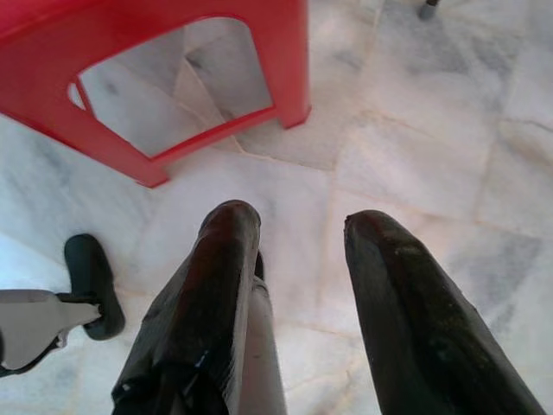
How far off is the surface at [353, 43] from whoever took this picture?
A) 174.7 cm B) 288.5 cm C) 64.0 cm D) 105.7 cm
C
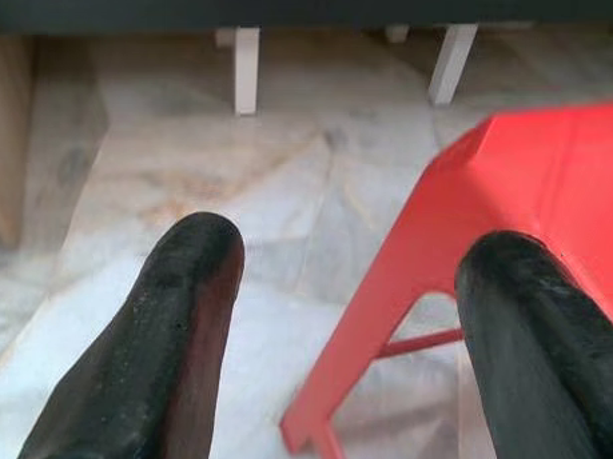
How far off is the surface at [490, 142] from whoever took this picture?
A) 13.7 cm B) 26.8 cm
B
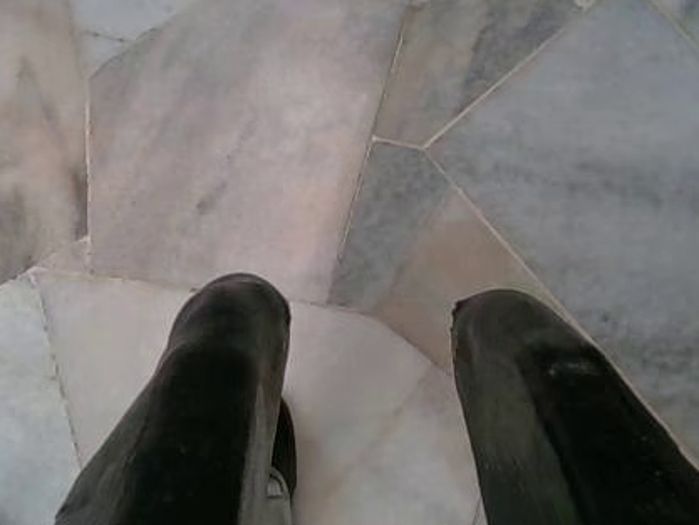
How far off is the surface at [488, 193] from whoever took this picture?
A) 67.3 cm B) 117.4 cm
A
